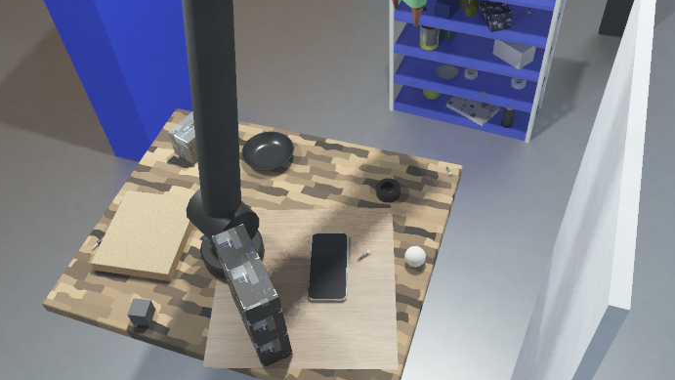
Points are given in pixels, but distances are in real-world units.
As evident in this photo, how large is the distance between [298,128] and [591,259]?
212.1 centimetres

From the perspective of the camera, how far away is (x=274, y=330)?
3.638 feet

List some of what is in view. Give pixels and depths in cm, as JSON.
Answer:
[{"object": "box", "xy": [253, 295], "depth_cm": 104.8}, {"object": "cube", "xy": [141, 312], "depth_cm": 123.2}, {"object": "ball", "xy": [415, 256], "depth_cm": 127.5}]

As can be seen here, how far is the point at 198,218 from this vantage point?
4.015ft

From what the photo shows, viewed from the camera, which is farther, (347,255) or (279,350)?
(347,255)

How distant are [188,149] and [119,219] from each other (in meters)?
0.216

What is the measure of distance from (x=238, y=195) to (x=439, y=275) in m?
1.345

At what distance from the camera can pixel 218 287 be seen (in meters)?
1.298

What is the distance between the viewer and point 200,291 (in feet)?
4.248

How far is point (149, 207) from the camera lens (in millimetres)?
1404

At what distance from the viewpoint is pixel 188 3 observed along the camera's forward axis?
0.919 metres

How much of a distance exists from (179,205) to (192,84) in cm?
44.5

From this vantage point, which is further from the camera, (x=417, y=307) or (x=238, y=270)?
(x=417, y=307)

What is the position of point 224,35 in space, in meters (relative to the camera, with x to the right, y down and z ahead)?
(-0.163, -0.222, 0.958)

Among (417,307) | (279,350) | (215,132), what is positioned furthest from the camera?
(417,307)

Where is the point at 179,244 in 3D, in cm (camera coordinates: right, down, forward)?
(-31.9, 11.0, 133.7)

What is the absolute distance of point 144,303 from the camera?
1.244 meters

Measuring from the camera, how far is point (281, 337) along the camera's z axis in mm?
1136
